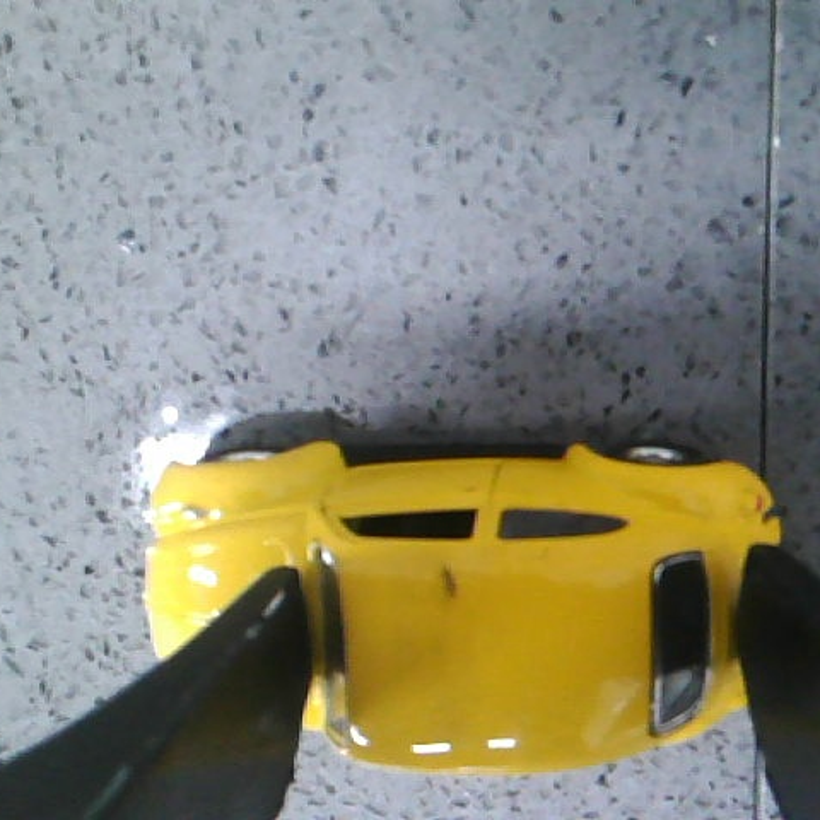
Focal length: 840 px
I need to point straight at the car @ (x=523, y=605). How much left/right, how much up/down?
Left by 0.2 cm, up by 0.6 cm.
Where along the depth axis is the car @ (x=523, y=605), counting from the camera?
11.0 cm.
